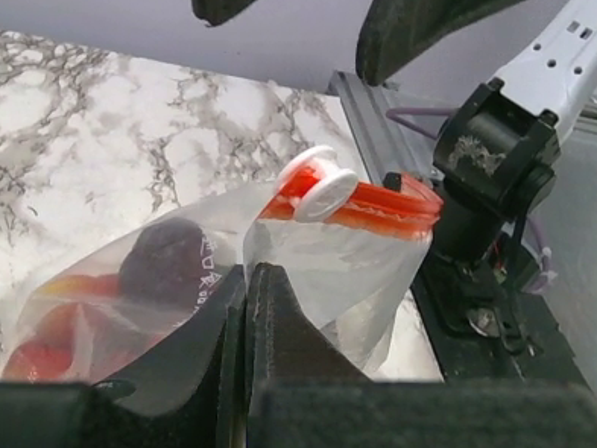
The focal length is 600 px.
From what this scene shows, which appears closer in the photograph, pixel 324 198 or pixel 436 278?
pixel 324 198

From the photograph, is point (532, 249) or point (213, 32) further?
point (213, 32)

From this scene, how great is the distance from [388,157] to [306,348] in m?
0.559

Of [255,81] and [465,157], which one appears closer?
[465,157]

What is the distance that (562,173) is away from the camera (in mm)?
727

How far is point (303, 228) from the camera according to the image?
15.2 cm

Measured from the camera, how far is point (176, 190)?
49.1cm

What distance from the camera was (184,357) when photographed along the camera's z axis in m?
0.088

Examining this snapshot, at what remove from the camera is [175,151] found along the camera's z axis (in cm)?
53.1

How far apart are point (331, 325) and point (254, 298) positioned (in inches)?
2.19

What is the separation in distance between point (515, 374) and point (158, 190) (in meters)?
0.309

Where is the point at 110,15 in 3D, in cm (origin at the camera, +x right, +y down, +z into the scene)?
(-20.6, -22.8, 63.7)

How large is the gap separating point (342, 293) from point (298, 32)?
22.68 inches

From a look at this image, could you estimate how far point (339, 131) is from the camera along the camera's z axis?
2.137 ft

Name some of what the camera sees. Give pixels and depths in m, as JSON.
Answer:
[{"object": "white slider", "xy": [315, 184], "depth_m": 0.147}]

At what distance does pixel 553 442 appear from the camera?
3.2 centimetres

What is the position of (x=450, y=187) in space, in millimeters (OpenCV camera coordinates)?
(123, -30, 486)

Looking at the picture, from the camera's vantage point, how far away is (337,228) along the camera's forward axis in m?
0.157
